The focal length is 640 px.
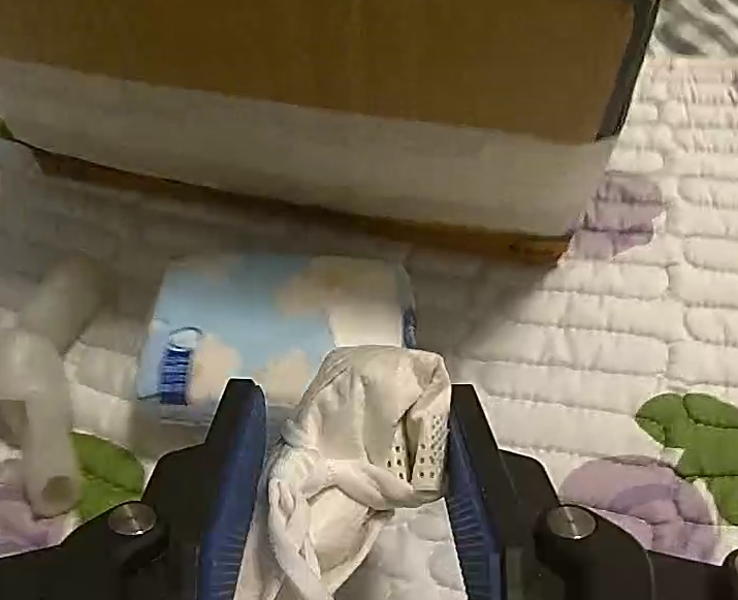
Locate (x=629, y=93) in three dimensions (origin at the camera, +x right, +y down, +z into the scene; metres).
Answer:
(0.066, -0.050, 0.144)

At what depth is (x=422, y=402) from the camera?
0.392ft

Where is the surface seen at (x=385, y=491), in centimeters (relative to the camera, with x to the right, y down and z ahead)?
(0.3, 3.6, 11.5)

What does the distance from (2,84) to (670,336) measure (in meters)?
0.240

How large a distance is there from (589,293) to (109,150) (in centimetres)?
16.9

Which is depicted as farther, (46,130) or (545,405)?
(46,130)

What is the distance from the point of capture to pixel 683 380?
0.177 metres

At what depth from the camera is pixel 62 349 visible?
0.196 m

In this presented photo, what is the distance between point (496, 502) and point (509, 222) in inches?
4.65

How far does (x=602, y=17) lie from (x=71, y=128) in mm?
169

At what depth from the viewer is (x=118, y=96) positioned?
0.173m

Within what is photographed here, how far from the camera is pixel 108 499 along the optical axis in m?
0.169

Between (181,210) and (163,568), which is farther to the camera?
(181,210)

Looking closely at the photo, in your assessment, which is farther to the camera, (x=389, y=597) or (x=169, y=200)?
(x=169, y=200)

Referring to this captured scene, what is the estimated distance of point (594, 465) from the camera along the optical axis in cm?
16.6

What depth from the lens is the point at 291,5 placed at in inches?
5.31

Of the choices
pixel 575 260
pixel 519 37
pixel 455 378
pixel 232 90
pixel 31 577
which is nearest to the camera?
pixel 31 577

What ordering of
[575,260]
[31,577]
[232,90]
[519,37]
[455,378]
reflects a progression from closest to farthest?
[31,577] < [519,37] < [232,90] < [455,378] < [575,260]

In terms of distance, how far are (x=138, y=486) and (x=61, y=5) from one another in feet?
0.457

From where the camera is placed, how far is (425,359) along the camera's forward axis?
0.128 metres

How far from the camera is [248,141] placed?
7.04 inches

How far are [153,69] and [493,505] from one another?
0.464 feet

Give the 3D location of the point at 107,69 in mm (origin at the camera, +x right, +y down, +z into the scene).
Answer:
(-76, -65, 165)
